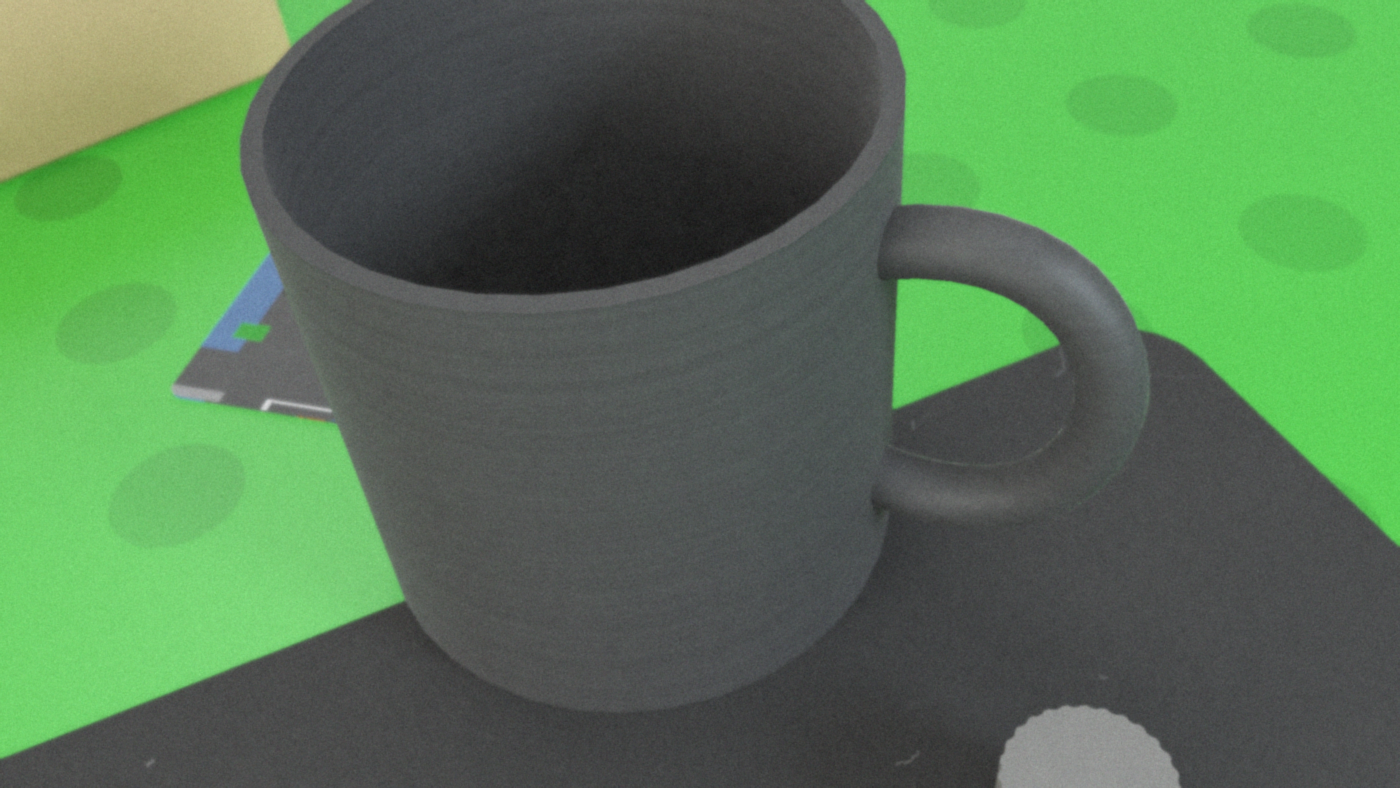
- what depth is the spot at pixel x=1151, y=754 at
- approximately 7.0 inches
- Next: the spot at pixel x=869, y=557 or the mug located at x=656, y=408, which is closer to the camera?
- the mug located at x=656, y=408
- How much deeper does the spot at pixel x=493, y=78 sit in the image than the spot at pixel x=283, y=260?
- approximately 2.2 inches
- Between the spot at pixel x=145, y=642 and the spot at pixel x=717, y=619, which is further from where the shot was taken?
- the spot at pixel x=145, y=642
- does the spot at pixel x=764, y=738 sit further than 5.2 inches away from the lens
Reply YES or NO.
- YES
